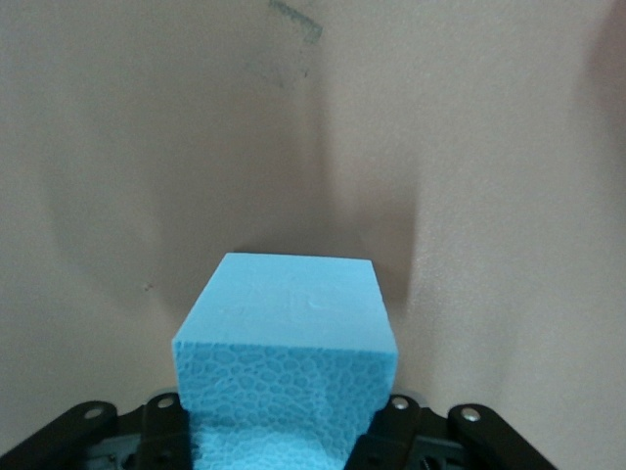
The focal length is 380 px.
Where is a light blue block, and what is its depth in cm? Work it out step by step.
Location: (286, 352)
Edges: (175, 361), (396, 361)
Size in the image = 396 - 175 = 221 px
Real size ≈ 5.8 cm
Distance = focal length * real size / size in the image = 380 * 5.8 / 221 = 10.0 cm
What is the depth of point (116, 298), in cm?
16.4
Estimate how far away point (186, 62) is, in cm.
13.1
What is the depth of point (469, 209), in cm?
14.3
